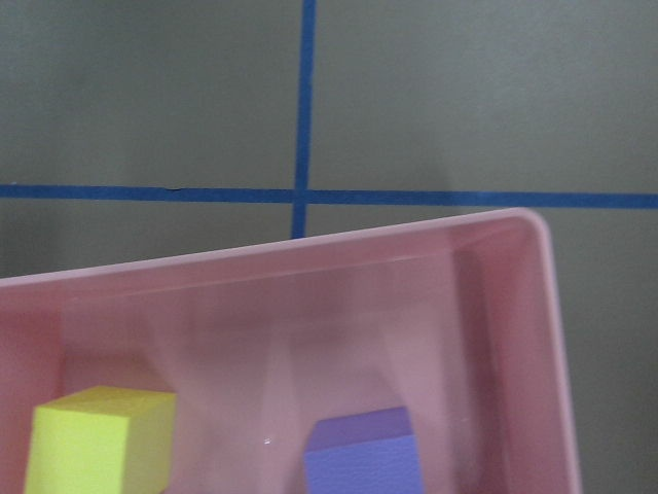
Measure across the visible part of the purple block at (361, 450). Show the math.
Real size ≈ 6.0 cm
Endpoints: (305, 450), (416, 450)
Size in pixels = 416 − 305 = 111 px
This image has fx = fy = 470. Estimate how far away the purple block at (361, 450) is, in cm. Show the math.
Distance from the camera = focal length × real size ÷ size in pixels = 470 × 6.0 ÷ 111 = 25.4 cm
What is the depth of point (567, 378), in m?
0.32
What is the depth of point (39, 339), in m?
0.33
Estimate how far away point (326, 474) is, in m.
0.26
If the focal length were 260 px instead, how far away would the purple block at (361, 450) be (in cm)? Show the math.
Distance from the camera = focal length × real size ÷ size in pixels = 260 × 6.0 ÷ 111 = 14.1 cm
